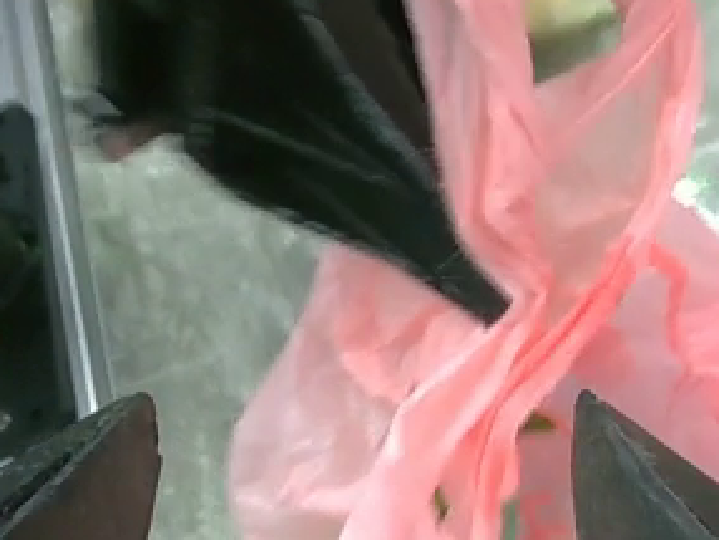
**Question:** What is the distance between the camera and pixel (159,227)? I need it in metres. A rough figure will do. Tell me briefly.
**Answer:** Seen from the camera, pixel (159,227) lies at a depth of 0.50 metres.

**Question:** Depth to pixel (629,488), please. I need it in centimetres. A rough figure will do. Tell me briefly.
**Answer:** From the viewpoint of this photo, pixel (629,488) is 11 centimetres away.

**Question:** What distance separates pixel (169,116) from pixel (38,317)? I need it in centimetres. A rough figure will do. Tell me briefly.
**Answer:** The segment joining pixel (169,116) and pixel (38,317) has a length of 30 centimetres.

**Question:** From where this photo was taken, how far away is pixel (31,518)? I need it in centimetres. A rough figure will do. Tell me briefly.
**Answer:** Looking through the camera, pixel (31,518) is about 10 centimetres away.

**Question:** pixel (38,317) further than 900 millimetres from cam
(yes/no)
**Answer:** no

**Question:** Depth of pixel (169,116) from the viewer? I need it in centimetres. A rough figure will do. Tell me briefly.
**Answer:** Pixel (169,116) is at a depth of 23 centimetres.

